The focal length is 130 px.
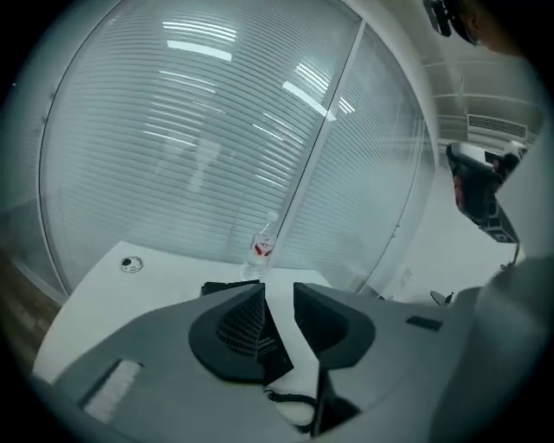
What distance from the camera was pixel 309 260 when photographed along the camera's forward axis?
59.9cm

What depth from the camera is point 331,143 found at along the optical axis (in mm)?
433

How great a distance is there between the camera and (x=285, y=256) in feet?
1.74

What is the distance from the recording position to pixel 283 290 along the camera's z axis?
1.358ft

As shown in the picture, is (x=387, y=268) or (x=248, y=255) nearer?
(x=248, y=255)

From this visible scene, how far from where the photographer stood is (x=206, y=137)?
0.29m

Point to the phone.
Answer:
[228,286]

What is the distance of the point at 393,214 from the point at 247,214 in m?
1.06

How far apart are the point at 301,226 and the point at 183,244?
424mm

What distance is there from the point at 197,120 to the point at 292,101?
0.29 metres

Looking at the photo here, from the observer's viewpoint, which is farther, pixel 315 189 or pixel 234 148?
pixel 315 189

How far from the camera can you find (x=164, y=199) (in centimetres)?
29.8

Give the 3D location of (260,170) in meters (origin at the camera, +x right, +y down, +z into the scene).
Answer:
(-0.055, -0.153, 0.380)

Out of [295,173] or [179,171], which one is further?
[295,173]

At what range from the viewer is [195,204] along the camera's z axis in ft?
1.11

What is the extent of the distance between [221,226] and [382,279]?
1539 millimetres

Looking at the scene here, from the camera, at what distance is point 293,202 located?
42.3 cm

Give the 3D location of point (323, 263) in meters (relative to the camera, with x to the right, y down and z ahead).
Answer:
(0.237, 0.225, 0.651)
